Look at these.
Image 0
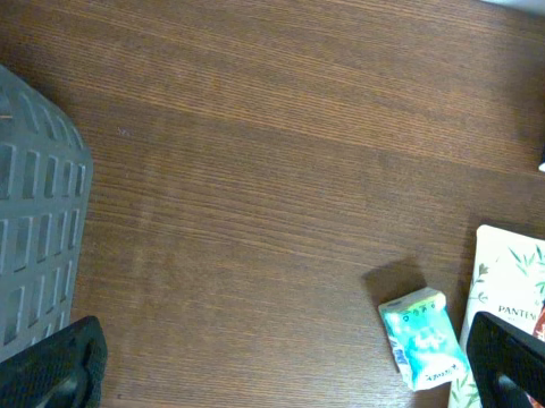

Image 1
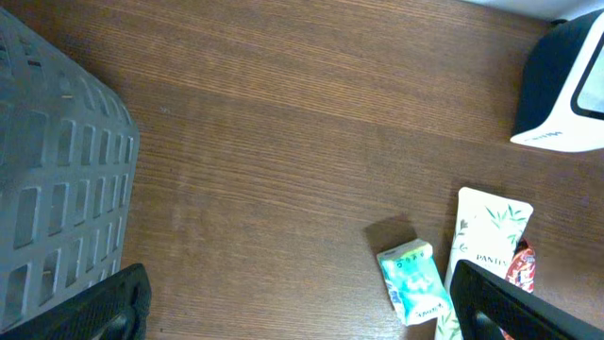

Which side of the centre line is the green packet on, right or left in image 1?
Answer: Right
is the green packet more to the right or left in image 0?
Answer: Right
